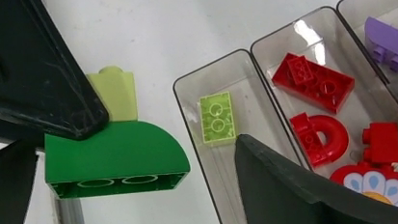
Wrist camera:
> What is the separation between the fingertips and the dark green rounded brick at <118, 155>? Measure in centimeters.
2.5
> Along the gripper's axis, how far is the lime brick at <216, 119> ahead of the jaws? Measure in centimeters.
14.1
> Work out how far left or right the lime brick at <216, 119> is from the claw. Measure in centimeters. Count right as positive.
7.2
